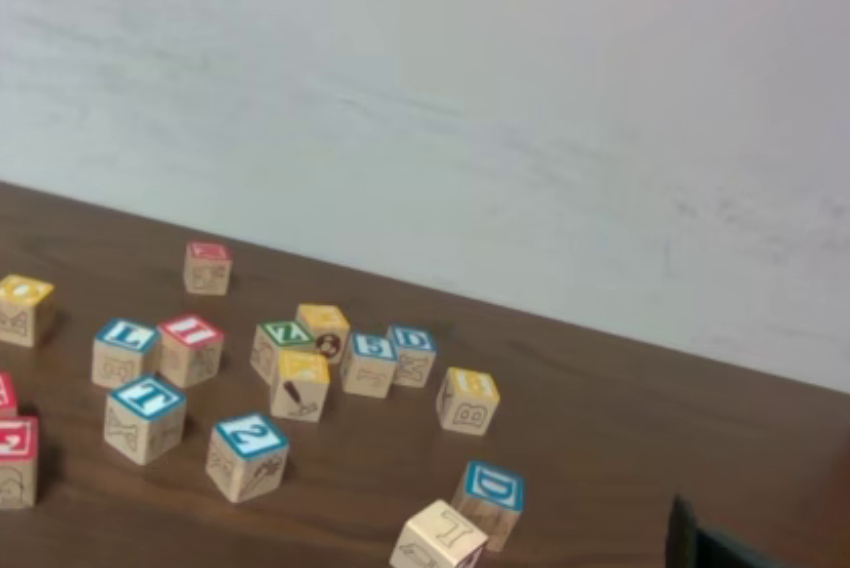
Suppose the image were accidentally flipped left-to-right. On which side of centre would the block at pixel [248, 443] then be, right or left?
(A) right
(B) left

A

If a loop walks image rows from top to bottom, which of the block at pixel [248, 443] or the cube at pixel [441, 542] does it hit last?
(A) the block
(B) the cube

B

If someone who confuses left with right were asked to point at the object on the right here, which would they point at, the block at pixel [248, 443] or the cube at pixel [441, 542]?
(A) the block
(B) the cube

A

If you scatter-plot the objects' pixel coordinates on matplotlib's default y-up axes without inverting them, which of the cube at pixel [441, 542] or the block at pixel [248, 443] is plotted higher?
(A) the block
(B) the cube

B

